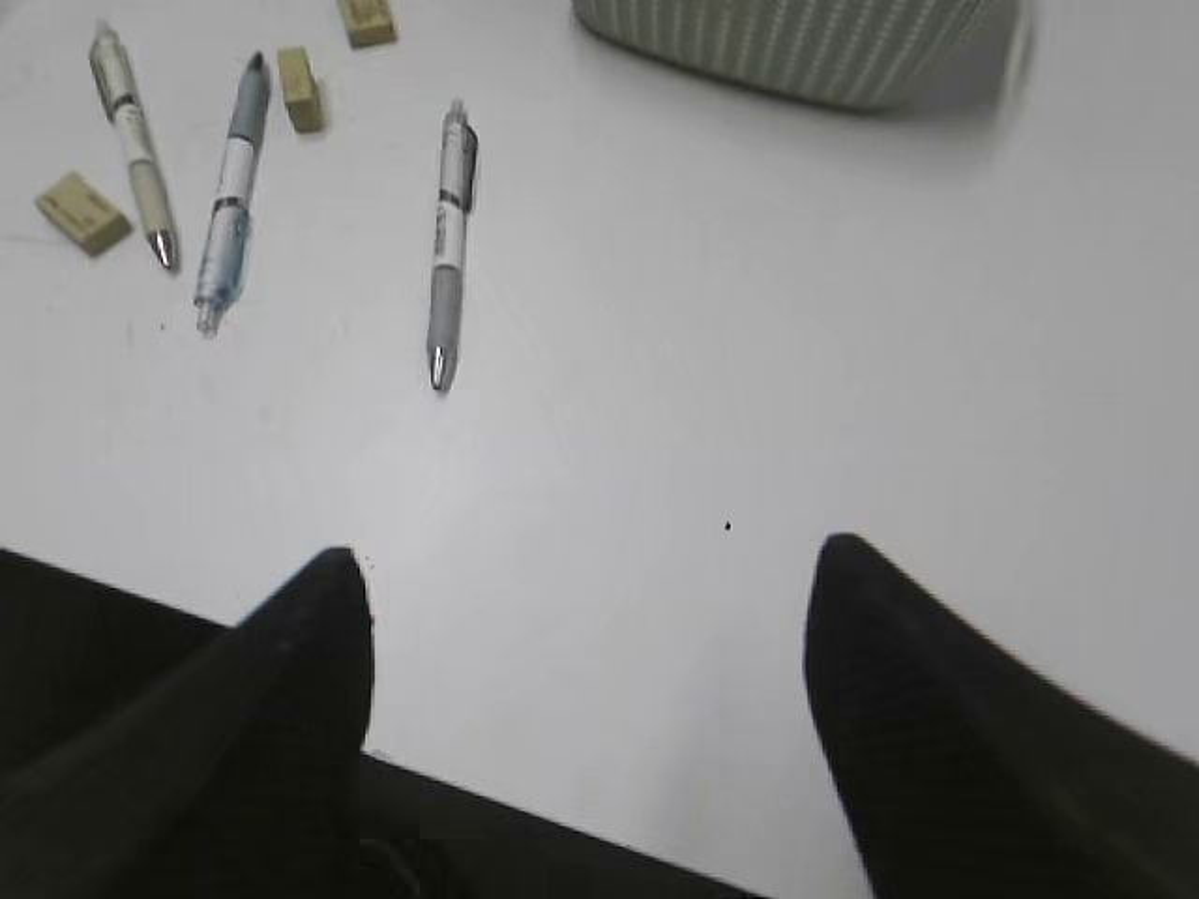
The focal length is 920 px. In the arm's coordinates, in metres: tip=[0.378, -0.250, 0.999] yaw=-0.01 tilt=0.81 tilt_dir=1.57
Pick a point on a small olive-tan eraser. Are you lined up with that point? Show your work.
Small olive-tan eraser: pixel (85, 216)
Where the gripper would land if lowered vertically: (590, 719)
Offset right in the image ≈ -0.206 m
Offset up in the image ≈ 0.198 m
Image right, in the arm's axes = (cos(yaw), sin(yaw)) = (cos(-0.01), sin(-0.01)) = (1.000, -0.010)
Image up, in the arm's axes = (-sin(yaw), cos(yaw)) = (0.010, 1.000)
Move = offset right × image right + offset up × image up = -0.206 × (1.000, -0.010) + 0.198 × (0.010, 1.000) = (-0.204, 0.200) m
New position = tip + move = (0.378, -0.250) + (-0.204, 0.200) = (0.174, -0.050) m
Length of the move = √((-0.204)² + 0.200²) = 0.286 m
Lined up (within 0.02 m)? 0.286 ≥ 0.02, so no
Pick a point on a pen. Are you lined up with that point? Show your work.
Pen: pixel (222, 266)
Where the gripper would land if lowered vertically: (590, 719)
Offset right in the image ≈ -0.149 m
Offset up in the image ≈ 0.177 m
Image right, in the arm's axes = (cos(yaw), sin(yaw)) = (cos(-0.01), sin(-0.01)) = (1.000, -0.010)
Image up, in the arm's axes = (-sin(yaw), cos(yaw)) = (0.010, 1.000)
Move = offset right × image right + offset up × image up = -0.149 × (1.000, -0.010) + 0.177 × (0.010, 1.000) = (-0.147, 0.178) m
New position = tip + move = (0.378, -0.250) + (-0.147, 0.178) = (0.231, -0.072) m
Length of the move = √((-0.147)² + 0.178²) = 0.231 m
Lined up (within 0.02 m)? 0.231 ≥ 0.02, so no
